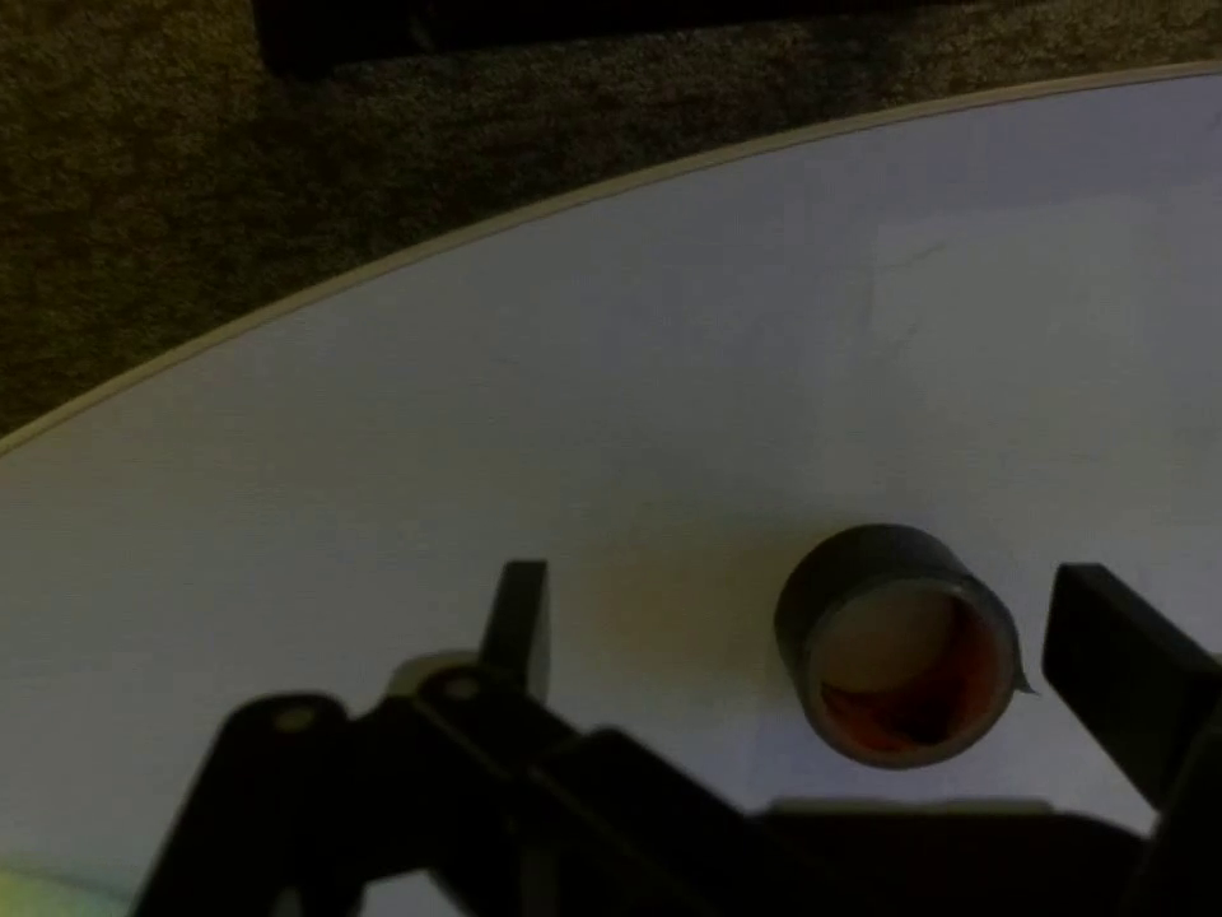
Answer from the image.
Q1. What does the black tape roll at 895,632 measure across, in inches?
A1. 2.1 in

